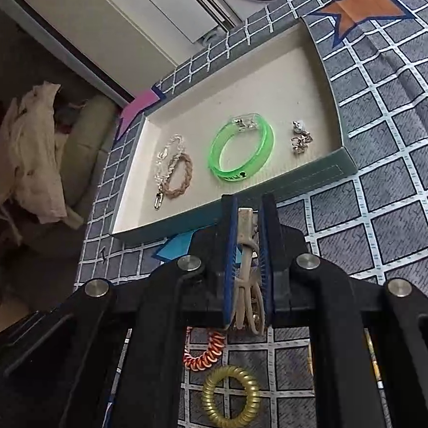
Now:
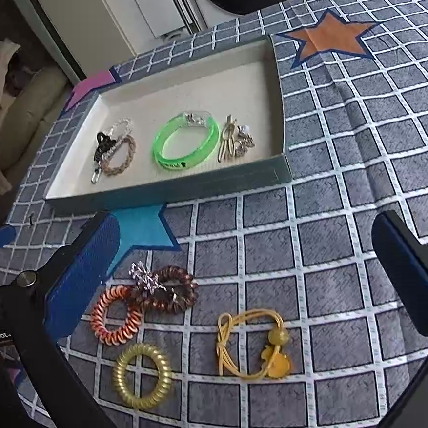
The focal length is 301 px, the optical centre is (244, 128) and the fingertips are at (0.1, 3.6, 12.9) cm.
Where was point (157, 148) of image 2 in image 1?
[214, 161]
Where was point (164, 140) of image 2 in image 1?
[219, 152]
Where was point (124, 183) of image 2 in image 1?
[187, 204]
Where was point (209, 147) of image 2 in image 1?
[266, 151]
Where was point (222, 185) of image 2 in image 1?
[287, 190]
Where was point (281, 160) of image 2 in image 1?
[342, 153]
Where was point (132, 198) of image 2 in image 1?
[198, 219]
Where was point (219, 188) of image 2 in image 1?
[284, 194]
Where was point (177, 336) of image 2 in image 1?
[262, 354]
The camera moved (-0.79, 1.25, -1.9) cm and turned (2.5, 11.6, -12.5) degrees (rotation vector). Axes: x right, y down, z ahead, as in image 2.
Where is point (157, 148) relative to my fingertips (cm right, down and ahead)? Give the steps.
Same point in image 1: (214, 161)
Lens distortion: too large to triangulate
Estimated depth ~ 32.6 cm
Right of the camera ~ -9.7 cm
Down from the camera ~ 2.2 cm
Offset = (right, down, depth) - fingertips = (-9.7, 2.2, 32.6) - (0.1, 3.6, 12.9) = (-9.8, -1.4, 19.7) cm
Would closing now pinch that exact spot? no
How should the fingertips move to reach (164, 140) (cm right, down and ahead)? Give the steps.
Same point in image 1: (219, 152)
Lens distortion: too large to triangulate
Estimated depth ~ 33.9 cm
Right of the camera ~ -9.3 cm
Down from the camera ~ 1.3 cm
Offset = (right, down, depth) - fingertips = (-9.3, 1.3, 33.9) - (0.1, 3.6, 12.9) = (-9.4, -2.3, 21.0) cm
Would closing now pinch that exact spot? no
